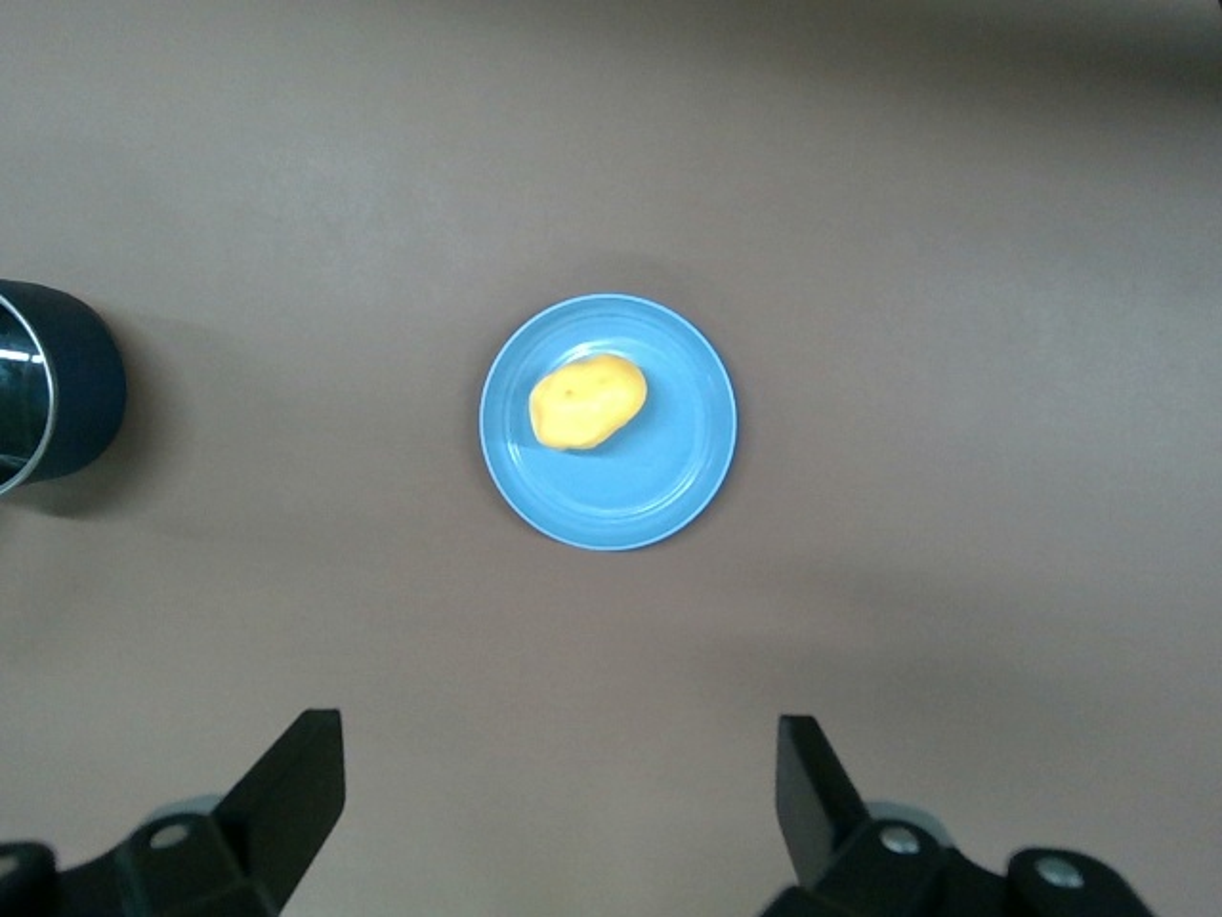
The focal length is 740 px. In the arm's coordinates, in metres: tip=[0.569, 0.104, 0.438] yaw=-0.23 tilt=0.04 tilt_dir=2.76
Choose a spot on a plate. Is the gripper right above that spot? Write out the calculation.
Plate: pixel (621, 495)
Spot straight below the gripper: (620, 476)
Error right in the image ≈ 0.000 m
Error up in the image ≈ -0.015 m
Image right, in the arm's axes = (cos(yaw), sin(yaw)) = (cos(-0.23), sin(-0.23)) = (0.974, -0.228)
Image up, in the arm's axes = (-sin(yaw), cos(yaw)) = (0.228, 0.974)
Move = error right * image right + error up * image up = 0.000 * (0.974, -0.228) + (-0.015) * (0.228, 0.974) = (-0.003, -0.015) m
Goal = tip + move = (0.569, 0.104) + (-0.003, -0.015) = (0.566, 0.089) m
Length of the move = sqrt((-0.003)^2 + (-0.015)^2) = 0.015 m
Lined up (within 0.02 m)? 0.015 < 0.02, so yes
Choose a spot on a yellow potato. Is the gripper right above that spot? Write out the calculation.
Yellow potato: pixel (587, 400)
Spot straight below the gripper: (620, 476)
Error right in the image ≈ -0.022 m
Error up in the image ≈ 0.063 m
Image right, in the arm's axes = (cos(yaw), sin(yaw)) = (cos(-0.23), sin(-0.23)) = (0.974, -0.228)
Image up, in the arm's axes = (-sin(yaw), cos(yaw)) = (0.228, 0.974)
Move = error right * image right + error up * image up = -0.022 * (0.974, -0.228) + 0.063 * (0.228, 0.974) = (-0.007, 0.066) m
Goal = tip + move = (0.569, 0.104) + (-0.007, 0.066) = (0.562, 0.170) m
Length of the move = sqrt((-0.007)^2 + 0.066^2) = 0.066 m
Lined up (within 0.02 m)? 0.066 >= 0.02, so no
